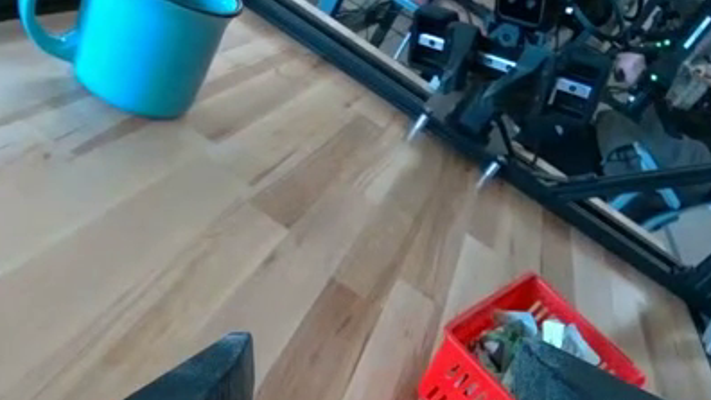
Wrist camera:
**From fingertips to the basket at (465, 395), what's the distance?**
247 mm

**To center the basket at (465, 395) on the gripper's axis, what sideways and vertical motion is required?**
right: 63 mm / down: 132 mm

